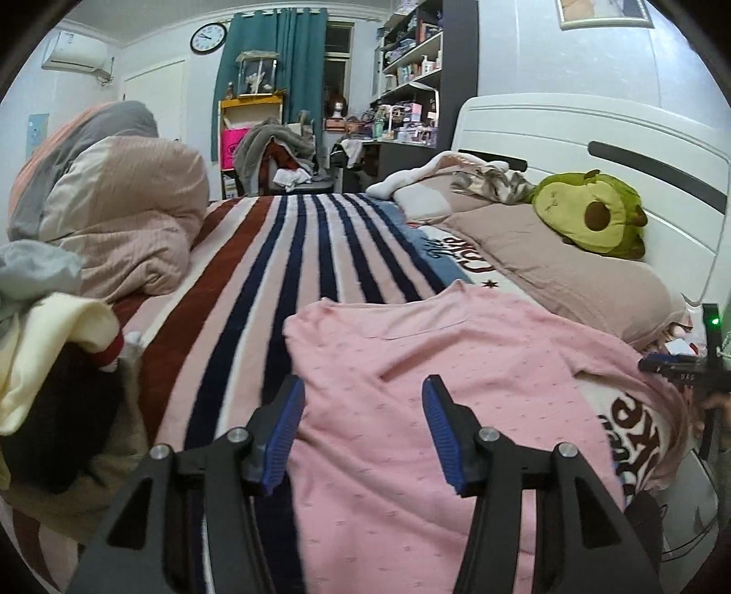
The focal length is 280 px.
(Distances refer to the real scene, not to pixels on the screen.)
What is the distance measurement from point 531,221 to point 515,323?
18.07 inches

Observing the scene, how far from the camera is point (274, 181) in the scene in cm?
174.8

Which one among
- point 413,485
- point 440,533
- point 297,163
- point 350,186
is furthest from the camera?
point 350,186

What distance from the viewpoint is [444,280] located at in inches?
20.63

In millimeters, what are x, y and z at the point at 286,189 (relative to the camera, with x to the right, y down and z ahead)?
(-531, -819, 1767)

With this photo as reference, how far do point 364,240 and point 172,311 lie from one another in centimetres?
49.0

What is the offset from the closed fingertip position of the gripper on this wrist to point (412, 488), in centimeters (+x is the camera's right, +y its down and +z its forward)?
(3.8, 10.3, 4.8)

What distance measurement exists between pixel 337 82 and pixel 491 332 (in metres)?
3.117

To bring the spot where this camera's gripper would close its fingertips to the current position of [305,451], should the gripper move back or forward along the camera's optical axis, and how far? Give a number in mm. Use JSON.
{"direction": "forward", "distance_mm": 63}

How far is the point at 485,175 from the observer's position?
31.01 inches

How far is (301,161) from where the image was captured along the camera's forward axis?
1.842 meters

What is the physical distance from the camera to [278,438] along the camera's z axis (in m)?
0.077

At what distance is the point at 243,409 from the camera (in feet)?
0.794

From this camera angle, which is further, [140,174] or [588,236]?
[588,236]

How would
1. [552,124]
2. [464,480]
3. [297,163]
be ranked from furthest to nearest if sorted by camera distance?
[297,163] → [552,124] → [464,480]

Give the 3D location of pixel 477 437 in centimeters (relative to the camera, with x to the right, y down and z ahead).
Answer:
(3.5, 3.9, 7.4)

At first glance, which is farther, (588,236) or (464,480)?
(588,236)

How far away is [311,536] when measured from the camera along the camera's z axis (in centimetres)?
14.3

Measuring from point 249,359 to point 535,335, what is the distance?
387 mm

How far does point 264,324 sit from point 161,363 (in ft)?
0.505

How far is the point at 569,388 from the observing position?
24.4cm

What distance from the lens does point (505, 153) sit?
3.177 ft

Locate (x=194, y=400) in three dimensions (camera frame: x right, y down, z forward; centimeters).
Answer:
(-17.3, 9.5, 23.9)

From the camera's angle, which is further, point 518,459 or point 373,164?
point 373,164

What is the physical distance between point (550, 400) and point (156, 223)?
0.735 metres

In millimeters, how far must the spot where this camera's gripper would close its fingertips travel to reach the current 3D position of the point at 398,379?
165

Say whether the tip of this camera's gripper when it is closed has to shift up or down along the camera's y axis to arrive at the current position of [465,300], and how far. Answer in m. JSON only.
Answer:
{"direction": "up", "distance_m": 0.048}
